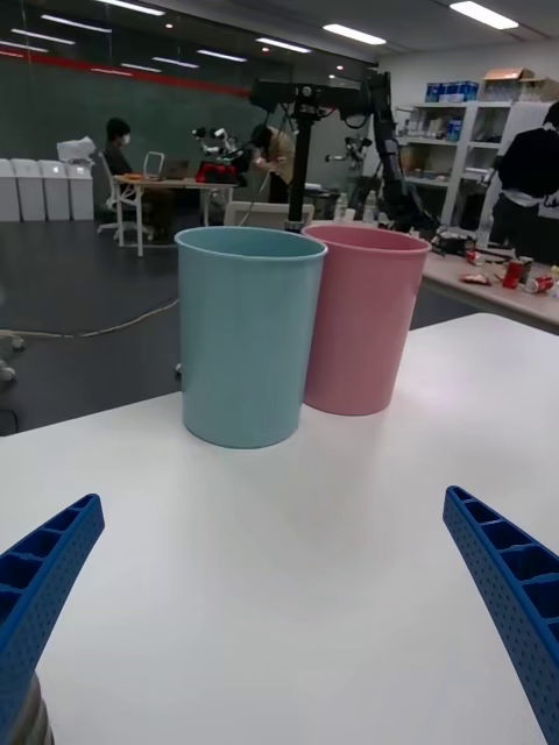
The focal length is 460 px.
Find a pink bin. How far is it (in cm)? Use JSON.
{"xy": [367, 296], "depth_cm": 53.2}
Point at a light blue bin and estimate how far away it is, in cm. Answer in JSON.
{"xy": [247, 317], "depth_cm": 44.9}
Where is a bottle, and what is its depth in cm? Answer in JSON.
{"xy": [342, 203], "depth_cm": 265.5}
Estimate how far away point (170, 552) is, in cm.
38.5
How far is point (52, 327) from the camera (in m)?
3.009
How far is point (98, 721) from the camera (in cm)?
26.7
